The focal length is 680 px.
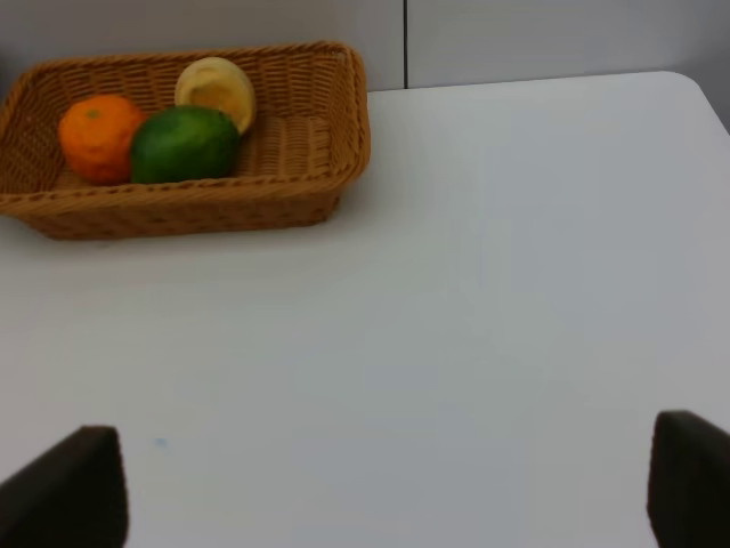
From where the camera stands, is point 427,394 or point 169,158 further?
point 169,158

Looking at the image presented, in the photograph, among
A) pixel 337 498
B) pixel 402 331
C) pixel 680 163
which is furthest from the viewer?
pixel 680 163

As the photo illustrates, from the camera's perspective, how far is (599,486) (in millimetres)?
384

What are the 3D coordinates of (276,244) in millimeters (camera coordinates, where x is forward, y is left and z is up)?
(526, 67, 26)

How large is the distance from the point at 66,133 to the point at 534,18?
0.410 meters

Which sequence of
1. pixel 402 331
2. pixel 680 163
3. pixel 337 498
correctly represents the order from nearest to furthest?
1. pixel 337 498
2. pixel 402 331
3. pixel 680 163

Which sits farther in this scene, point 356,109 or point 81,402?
point 356,109

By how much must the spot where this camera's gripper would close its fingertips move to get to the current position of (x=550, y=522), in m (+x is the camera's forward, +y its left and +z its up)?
(0.252, -0.095, -0.100)

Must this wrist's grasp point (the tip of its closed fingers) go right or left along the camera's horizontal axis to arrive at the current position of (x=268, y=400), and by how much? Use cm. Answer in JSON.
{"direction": "left", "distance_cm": 6.5}

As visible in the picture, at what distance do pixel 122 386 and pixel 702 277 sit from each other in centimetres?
39.7

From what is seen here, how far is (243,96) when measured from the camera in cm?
57.4

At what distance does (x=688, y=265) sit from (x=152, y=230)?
0.393m

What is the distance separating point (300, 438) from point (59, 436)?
0.486 ft

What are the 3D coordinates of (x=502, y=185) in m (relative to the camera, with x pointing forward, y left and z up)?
(0.557, -0.112, 0.076)

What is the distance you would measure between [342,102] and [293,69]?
0.061 m

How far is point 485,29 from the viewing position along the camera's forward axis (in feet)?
2.057

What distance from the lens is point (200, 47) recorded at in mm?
634

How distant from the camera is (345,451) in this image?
40.7 centimetres

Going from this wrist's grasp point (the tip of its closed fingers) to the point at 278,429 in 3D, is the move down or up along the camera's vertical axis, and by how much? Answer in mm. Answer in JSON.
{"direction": "down", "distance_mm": 61}

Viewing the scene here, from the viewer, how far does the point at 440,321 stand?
0.468m

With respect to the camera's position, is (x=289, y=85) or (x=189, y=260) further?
(x=289, y=85)

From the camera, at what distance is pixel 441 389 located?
16.98 inches

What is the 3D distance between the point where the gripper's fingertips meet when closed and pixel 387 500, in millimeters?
281

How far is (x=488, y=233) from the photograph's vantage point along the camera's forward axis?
522mm

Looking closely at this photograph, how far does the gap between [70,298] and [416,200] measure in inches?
10.66

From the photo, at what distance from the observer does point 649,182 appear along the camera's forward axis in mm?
549

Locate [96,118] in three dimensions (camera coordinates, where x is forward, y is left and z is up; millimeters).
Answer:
(542, 209, 125)
